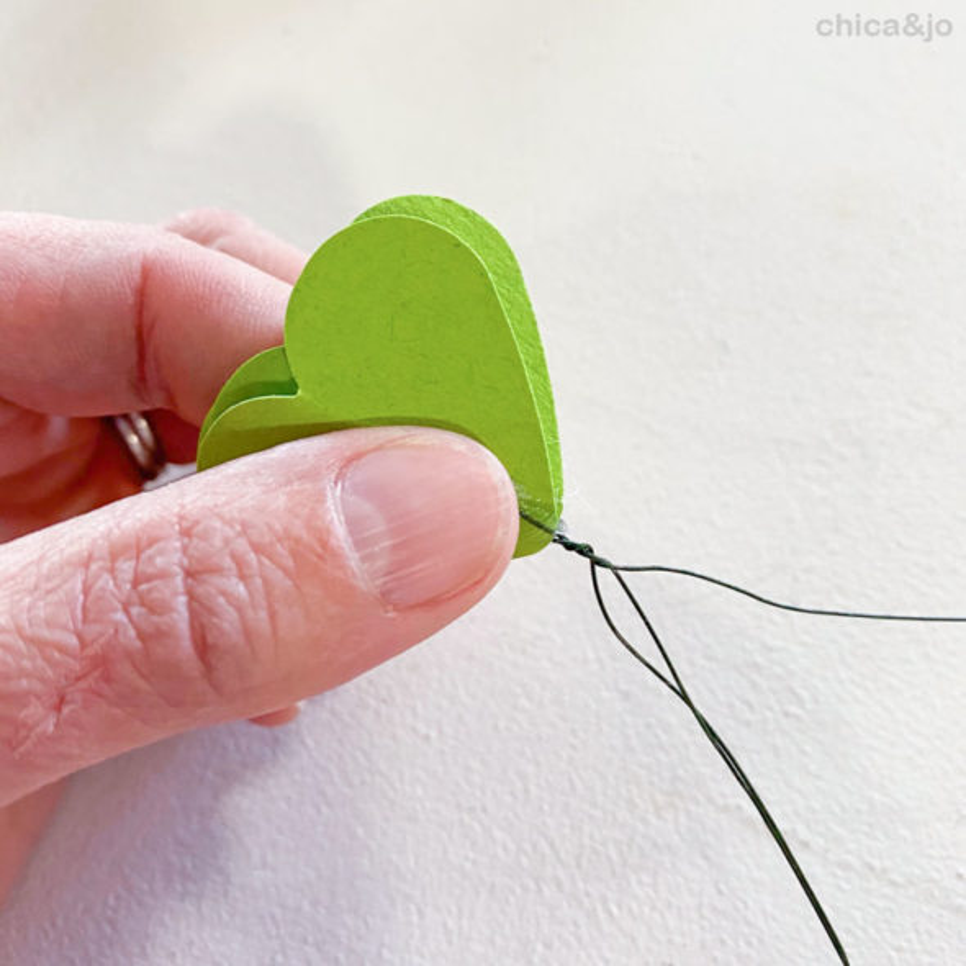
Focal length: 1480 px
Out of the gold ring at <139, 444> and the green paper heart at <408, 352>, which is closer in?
The green paper heart
